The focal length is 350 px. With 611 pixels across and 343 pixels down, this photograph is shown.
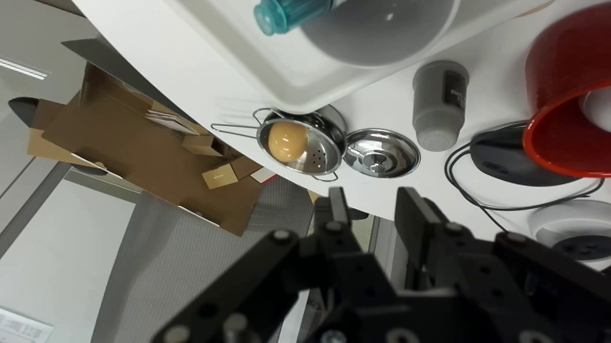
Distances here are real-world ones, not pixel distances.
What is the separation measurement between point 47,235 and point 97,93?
212.2 cm

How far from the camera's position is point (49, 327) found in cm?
215.0

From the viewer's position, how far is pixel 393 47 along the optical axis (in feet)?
0.64

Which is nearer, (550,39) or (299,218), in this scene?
(550,39)

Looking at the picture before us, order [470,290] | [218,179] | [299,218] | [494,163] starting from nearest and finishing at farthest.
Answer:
[470,290]
[494,163]
[218,179]
[299,218]

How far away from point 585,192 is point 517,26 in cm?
23.1

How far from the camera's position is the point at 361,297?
0.09 m

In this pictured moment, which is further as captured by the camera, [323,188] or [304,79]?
[323,188]

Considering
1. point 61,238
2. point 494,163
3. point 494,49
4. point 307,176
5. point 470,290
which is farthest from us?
point 61,238

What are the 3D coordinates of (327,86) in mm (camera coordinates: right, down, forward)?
(21, -81, 329)

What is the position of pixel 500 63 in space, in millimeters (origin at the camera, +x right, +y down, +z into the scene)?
(156, -88, 281)

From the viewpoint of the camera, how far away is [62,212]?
237.4 centimetres

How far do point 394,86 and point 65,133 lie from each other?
62.4cm

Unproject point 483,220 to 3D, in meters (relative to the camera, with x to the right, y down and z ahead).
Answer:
(0.244, 0.066, 0.481)

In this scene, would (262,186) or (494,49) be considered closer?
(494,49)

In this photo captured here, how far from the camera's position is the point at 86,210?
2.43m

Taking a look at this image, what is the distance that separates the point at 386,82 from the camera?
1.079 ft

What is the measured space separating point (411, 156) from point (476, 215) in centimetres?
15.4

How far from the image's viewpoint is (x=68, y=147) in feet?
2.14

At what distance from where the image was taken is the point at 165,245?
84.3 cm

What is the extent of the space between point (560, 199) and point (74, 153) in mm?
770

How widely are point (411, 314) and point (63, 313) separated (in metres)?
2.76

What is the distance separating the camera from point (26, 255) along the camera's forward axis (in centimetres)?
222.1
